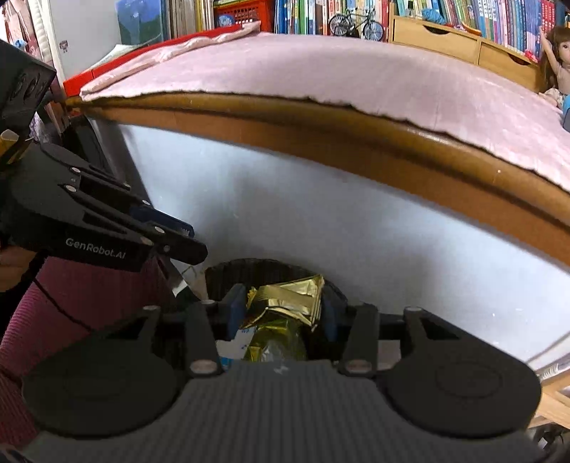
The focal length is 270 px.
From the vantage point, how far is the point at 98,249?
0.339ft

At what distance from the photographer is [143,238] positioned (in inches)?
5.13

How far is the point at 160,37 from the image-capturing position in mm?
534

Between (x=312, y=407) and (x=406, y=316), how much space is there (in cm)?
5.2

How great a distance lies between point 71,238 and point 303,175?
9.88 inches

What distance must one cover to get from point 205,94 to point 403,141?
20.2 cm

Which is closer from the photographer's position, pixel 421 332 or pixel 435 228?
pixel 421 332

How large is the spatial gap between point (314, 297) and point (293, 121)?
0.15 m

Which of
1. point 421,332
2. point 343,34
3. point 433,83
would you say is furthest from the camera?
point 343,34

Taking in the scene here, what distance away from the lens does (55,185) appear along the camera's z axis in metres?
0.10

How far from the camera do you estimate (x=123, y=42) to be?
0.58 m

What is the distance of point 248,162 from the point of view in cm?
33.8

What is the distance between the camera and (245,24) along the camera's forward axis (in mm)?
683

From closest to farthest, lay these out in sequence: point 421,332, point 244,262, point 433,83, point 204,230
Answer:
1. point 421,332
2. point 433,83
3. point 244,262
4. point 204,230

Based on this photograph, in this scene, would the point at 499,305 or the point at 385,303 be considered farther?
the point at 385,303

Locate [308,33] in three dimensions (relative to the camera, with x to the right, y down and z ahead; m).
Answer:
(0.084, -0.611, 0.673)

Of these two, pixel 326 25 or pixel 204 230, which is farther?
pixel 326 25

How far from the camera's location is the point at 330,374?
53mm

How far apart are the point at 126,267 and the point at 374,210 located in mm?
244

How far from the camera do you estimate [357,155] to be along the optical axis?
0.712 feet

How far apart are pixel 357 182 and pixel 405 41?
1.921 feet

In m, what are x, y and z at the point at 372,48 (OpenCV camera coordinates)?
(0.169, -0.333, 0.393)

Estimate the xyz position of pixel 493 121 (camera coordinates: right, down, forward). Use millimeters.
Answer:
(186, -93, 165)
